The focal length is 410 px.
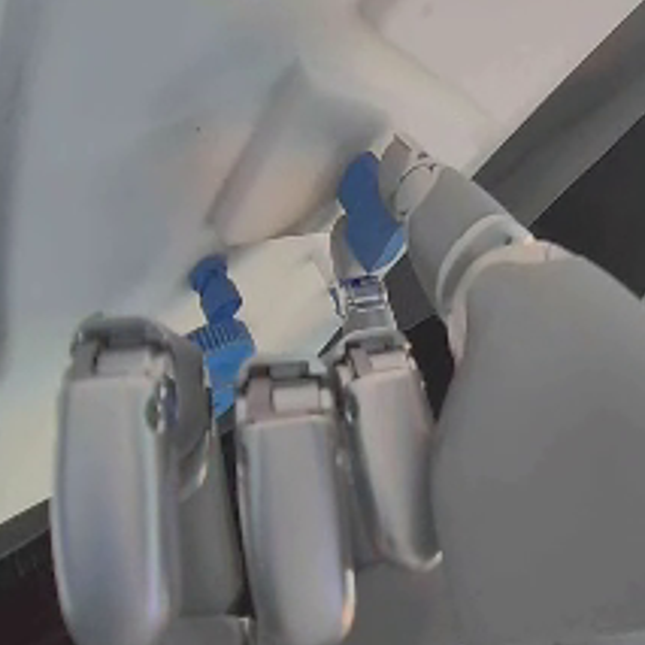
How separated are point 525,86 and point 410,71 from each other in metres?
0.080

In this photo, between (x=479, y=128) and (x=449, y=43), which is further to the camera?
(x=479, y=128)

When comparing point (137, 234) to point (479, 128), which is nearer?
point (137, 234)

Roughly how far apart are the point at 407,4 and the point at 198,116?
0.054 metres

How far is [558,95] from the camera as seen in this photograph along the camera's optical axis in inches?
8.06

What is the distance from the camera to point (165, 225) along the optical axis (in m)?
0.116

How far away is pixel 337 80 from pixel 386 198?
1.24 inches

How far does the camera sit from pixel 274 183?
0.398 ft

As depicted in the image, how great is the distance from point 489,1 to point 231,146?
8.0 centimetres

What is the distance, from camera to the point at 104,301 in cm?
12.1

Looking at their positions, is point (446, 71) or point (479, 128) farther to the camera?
point (479, 128)

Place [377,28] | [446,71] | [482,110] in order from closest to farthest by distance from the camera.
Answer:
[377,28] → [446,71] → [482,110]

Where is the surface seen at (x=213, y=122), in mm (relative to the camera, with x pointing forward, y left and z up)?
(97, 28, 38)

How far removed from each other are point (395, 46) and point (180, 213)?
6.9cm

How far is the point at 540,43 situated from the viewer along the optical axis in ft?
0.439

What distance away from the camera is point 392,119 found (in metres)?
0.131

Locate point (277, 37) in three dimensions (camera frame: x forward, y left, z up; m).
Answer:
(0.087, 0.013, 0.051)

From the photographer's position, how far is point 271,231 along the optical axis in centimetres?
14.0

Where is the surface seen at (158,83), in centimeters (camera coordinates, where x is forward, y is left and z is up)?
(7.9, 3.6, 3.8)

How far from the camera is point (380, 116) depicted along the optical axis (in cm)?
12.6

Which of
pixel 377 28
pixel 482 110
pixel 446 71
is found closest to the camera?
pixel 377 28

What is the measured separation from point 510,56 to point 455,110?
0.029 meters

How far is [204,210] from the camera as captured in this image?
0.122 metres
